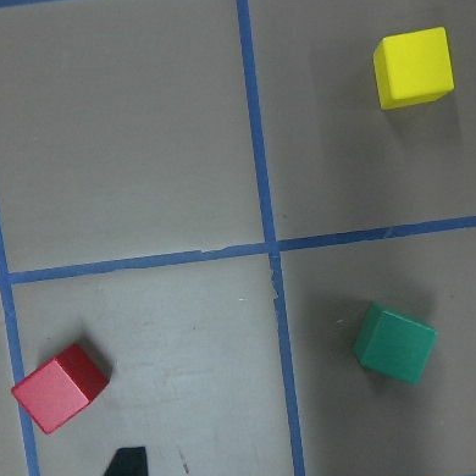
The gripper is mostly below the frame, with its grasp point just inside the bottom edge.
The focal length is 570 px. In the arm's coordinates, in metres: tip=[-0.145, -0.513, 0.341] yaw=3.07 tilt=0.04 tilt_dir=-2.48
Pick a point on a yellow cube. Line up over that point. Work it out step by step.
Yellow cube: at (413, 71)
Where the gripper would land: (276, 285)
Error right in the picture ~ 0.107 m
Error up in the picture ~ 0.173 m
Picture right, in the arm's axes = (cos(yaw), sin(yaw)) = (cos(3.07), sin(3.07)) = (-0.997, 0.072)
Picture up, in the arm's axes = (-sin(yaw), cos(yaw)) = (-0.072, -0.997)
Move = error right * picture right + error up * picture up = 0.107 * (-0.997, 0.072) + 0.173 * (-0.072, -0.997) = (-0.119, -0.165) m
Goal = tip + move = (-0.145, -0.513) + (-0.119, -0.165) = (-0.264, -0.678) m
Length of the move = sqrt((-0.119)**2 + (-0.165)**2) = 0.203 m
Already lined up (within 0.02 m)? 0.203 >= 0.02, so no
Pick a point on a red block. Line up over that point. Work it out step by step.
Red block: at (64, 386)
Where the gripper would land: (276, 285)
Error right in the picture ~ -0.175 m
Error up in the picture ~ -0.072 m
Picture right, in the arm's axes = (cos(yaw), sin(yaw)) = (cos(3.07), sin(3.07)) = (-0.997, 0.072)
Picture up, in the arm's axes = (-sin(yaw), cos(yaw)) = (-0.072, -0.997)
Move = error right * picture right + error up * picture up = -0.175 * (-0.997, 0.072) + (-0.072) * (-0.072, -0.997) = (0.180, 0.059) m
Goal = tip + move = (-0.145, -0.513) + (0.180, 0.059) = (0.035, -0.454) m
Length of the move = sqrt(0.180**2 + 0.059**2) = 0.189 m
Already lined up (within 0.02 m)? 0.189 >= 0.02, so no
